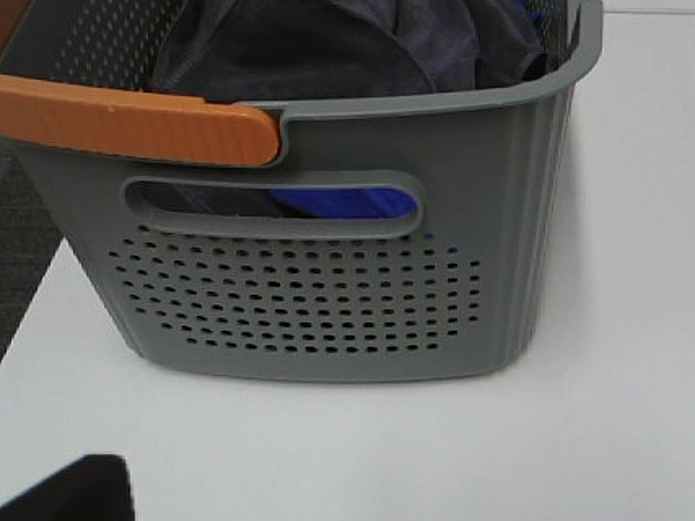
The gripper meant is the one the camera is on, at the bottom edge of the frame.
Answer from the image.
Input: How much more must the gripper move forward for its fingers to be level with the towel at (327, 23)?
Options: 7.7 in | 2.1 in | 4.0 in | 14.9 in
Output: 14.9 in
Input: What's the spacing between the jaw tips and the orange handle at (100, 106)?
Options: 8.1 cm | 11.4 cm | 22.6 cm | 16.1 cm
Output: 22.6 cm
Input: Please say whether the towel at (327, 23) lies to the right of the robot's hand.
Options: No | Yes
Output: No
